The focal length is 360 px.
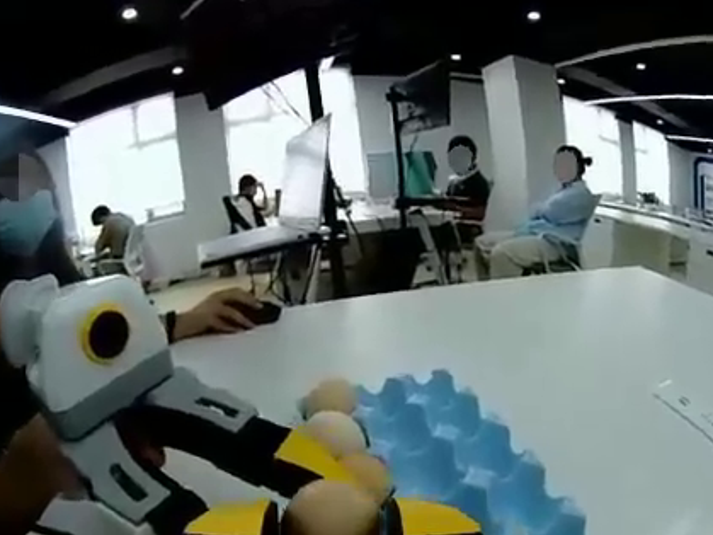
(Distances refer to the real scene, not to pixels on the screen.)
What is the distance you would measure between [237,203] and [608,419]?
94.50 inches

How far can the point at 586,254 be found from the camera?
8.860ft

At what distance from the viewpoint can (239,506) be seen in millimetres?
83

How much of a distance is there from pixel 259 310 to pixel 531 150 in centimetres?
408.6

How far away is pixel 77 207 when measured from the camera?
3.733m

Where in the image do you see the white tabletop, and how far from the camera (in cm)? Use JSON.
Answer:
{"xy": [581, 363], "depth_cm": 36.4}

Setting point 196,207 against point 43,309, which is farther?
point 196,207

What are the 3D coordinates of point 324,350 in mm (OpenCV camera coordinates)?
(-42, 108, 459)

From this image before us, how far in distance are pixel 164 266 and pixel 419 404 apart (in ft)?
15.243

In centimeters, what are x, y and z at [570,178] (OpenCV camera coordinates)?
(133.7, -61.7, 192.0)

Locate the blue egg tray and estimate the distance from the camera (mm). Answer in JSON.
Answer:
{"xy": [479, 474], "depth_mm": 181}

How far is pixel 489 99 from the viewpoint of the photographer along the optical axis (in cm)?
401.7

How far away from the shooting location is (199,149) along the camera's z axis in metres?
4.094

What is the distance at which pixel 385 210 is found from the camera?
249.3 cm

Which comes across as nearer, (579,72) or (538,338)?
(538,338)

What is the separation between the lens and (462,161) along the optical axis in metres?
2.495

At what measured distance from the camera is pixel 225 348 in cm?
48.3

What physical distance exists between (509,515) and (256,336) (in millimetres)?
442

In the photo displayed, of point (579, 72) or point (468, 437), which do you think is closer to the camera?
point (468, 437)
